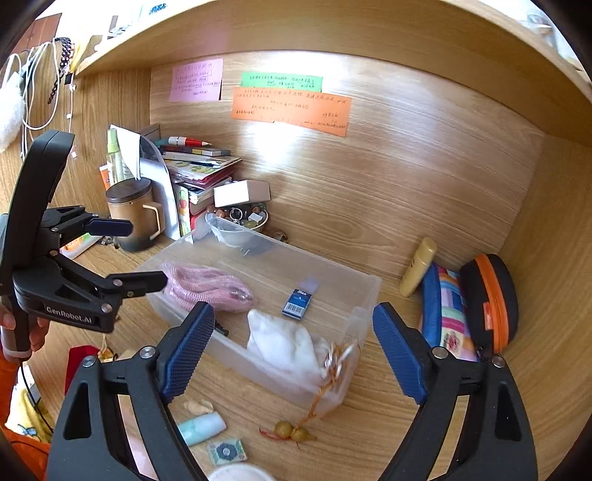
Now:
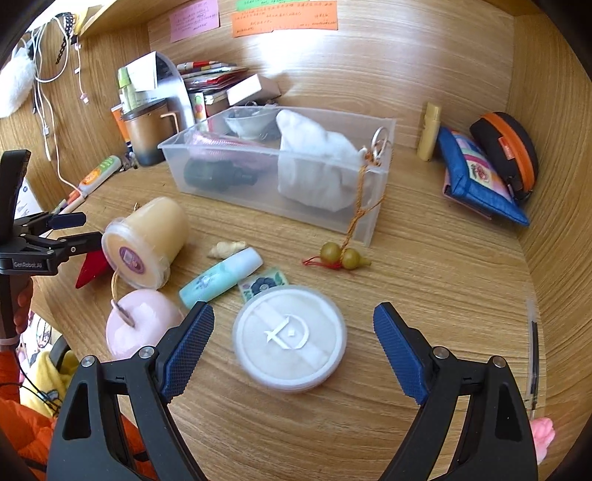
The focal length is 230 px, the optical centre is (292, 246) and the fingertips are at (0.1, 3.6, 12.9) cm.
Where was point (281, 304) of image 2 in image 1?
[238, 475]
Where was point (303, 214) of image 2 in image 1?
[267, 382]
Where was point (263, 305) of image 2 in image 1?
[225, 473]
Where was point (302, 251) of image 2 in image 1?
[261, 417]
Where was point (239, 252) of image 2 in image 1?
[207, 414]
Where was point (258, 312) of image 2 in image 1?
[221, 476]
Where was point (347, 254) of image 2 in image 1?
[297, 432]
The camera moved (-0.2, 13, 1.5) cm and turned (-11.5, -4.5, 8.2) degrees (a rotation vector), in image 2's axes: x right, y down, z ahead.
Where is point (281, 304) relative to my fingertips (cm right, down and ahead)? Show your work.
Same point in image 1: (238, 475)
Lens distortion: too large to triangulate
Depth by eye ≈ 13.3 cm
Right of the camera ≈ -0.7 cm
Down from the camera ≈ 3.5 cm
Offset = (right, down, depth) - fingertips = (-0.7, 3.5, 13.3) - (0.1, 3.6, 12.9) = (-0.8, -0.1, 0.4) cm
Between the fingers? yes
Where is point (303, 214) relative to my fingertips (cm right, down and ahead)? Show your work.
Same point in image 1: (267, 382)
Lens distortion: too large to triangulate
Depth by eye ≈ 21.5 cm
Right of the camera = (x - centre x) · depth / focal length = (303 - 292) · 21.5 / 230 = 1.0 cm
Down from the camera = (y - centre y) · depth / focal length = (214 - 246) · 21.5 / 230 = -3.0 cm
Offset = (right, down, depth) - fingertips = (1.0, -3.0, 21.5) - (0.1, 3.6, 12.9) = (0.9, -6.6, 8.6) cm
Between the fingers? no
